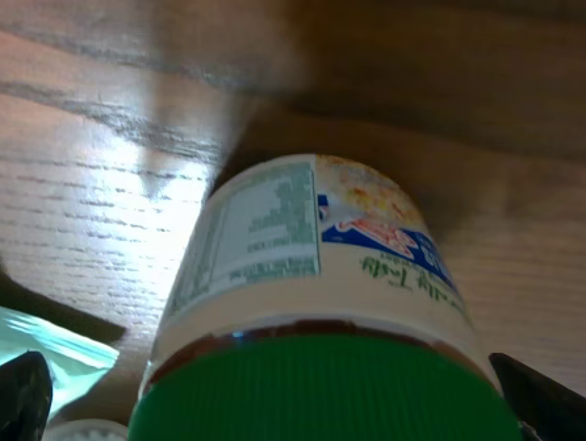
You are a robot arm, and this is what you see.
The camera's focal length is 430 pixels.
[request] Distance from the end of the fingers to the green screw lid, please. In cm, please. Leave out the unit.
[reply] 4.2
